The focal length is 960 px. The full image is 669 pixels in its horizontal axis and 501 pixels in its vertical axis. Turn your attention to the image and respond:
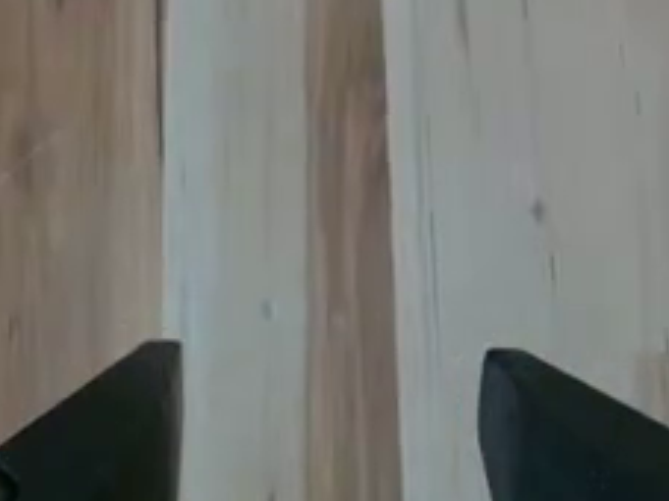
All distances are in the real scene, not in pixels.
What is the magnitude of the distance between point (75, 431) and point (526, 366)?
48 mm

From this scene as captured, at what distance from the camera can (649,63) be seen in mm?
212

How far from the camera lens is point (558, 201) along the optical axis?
0.20 meters

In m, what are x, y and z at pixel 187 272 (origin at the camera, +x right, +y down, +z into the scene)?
(-0.029, 0.004, 0.181)

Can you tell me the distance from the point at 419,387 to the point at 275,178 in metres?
0.05

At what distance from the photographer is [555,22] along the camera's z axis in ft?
0.69

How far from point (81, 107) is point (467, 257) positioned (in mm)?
82

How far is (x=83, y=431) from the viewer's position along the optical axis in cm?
7.9

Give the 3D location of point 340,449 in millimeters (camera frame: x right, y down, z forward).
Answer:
(1, 37, 181)

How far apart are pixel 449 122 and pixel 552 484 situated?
0.389 feet

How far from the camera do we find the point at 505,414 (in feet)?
0.33

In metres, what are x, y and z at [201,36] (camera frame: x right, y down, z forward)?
(-0.027, -0.043, 0.192)

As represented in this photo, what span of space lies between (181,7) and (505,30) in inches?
2.72

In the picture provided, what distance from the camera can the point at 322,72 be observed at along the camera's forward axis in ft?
0.64

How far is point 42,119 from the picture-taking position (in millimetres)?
181

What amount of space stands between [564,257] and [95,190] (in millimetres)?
95

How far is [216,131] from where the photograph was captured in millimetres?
188

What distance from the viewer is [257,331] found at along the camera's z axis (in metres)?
0.18
